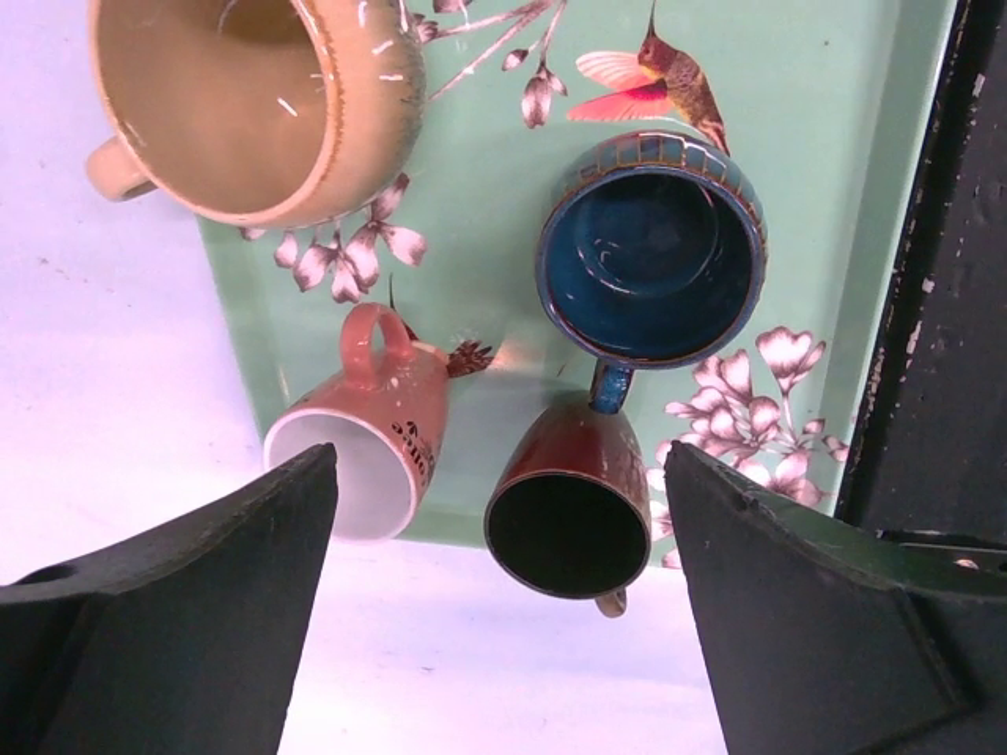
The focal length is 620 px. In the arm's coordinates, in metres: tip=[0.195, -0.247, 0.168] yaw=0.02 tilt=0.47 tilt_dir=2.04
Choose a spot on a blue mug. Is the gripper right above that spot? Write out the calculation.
Blue mug: at (652, 244)
Spot straight below the gripper: (556, 324)
Offset right in the picture ≈ 0.032 m
Offset up in the picture ≈ 0.017 m
Picture right, in the arm's axes = (cos(yaw), sin(yaw)) = (cos(0.02), sin(0.02)) = (1.000, 0.020)
Picture up, in the arm's axes = (-sin(yaw), cos(yaw)) = (-0.020, 1.000)
Move = offset right · picture right + offset up · picture up = 0.032 · (1.000, 0.020) + 0.017 · (-0.020, 1.000) = (0.032, 0.018) m
Goal = tip + move = (0.195, -0.247) + (0.032, 0.018) = (0.227, -0.229) m
Length of the move = √(0.032² + 0.018²) = 0.037 m
Lined up (within 0.02 m)? 0.037 ≥ 0.02, so no
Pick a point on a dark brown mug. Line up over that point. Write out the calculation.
Dark brown mug: at (568, 511)
Spot straight below the gripper: (556, 324)
Offset right in the picture ≈ 0.005 m
Offset up in the picture ≈ -0.099 m
Picture right, in the arm's axes = (cos(yaw), sin(yaw)) = (cos(0.02), sin(0.02)) = (1.000, 0.020)
Picture up, in the arm's axes = (-sin(yaw), cos(yaw)) = (-0.020, 1.000)
Move = offset right · picture right + offset up · picture up = 0.005 · (1.000, 0.020) + (-0.099) · (-0.020, 1.000) = (0.007, -0.099) m
Goal = tip + move = (0.195, -0.247) + (0.007, -0.099) = (0.202, -0.346) m
Length of the move = √(0.007² + (-0.099)²) = 0.099 m
Already lined up (within 0.02 m)? 0.099 ≥ 0.02, so no
